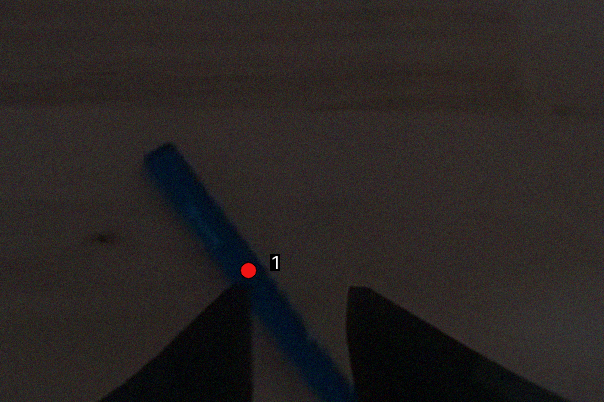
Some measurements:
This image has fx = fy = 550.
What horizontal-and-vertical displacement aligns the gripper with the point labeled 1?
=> 1.1 cm to the left and 0.4 cm up
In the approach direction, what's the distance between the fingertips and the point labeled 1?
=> 1.7 cm
